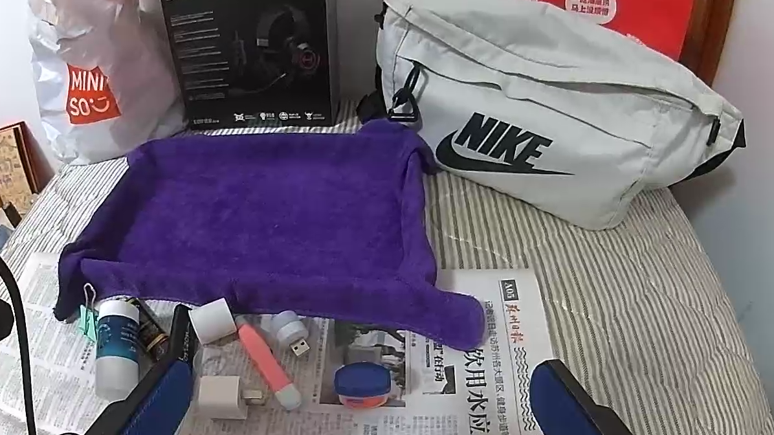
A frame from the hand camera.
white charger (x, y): (225, 397)
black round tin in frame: no
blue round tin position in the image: (363, 384)
